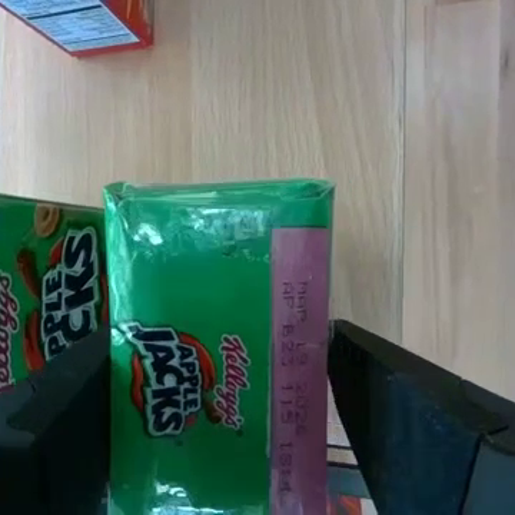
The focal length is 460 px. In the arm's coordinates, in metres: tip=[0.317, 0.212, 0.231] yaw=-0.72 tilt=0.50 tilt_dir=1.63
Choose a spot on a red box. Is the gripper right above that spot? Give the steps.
Red box: at (92, 27)
Going straight down, the gripper lands at: (234, 342)
Gap right in the picture ≈ -0.079 m
Gap up in the picture ≈ 0.117 m
Picture right, in the arm's axes = (cos(yaw), sin(yaw)) = (cos(-0.72), sin(-0.72)) = (0.752, -0.659)
Picture up, in the arm's axes = (-sin(yaw), cos(yaw)) = (0.659, 0.752)
Move = gap right × picture right + gap up × picture up = -0.079 × (0.752, -0.659) + 0.117 × (0.659, 0.752) = (0.018, 0.140) m
New position = tip + move = (0.317, 0.212) + (0.018, 0.140) = (0.335, 0.352) m
Length of the move = √(0.018² + 0.140²) = 0.141 m
Lined up (within 0.02 m)? 0.141 ≥ 0.02, so no
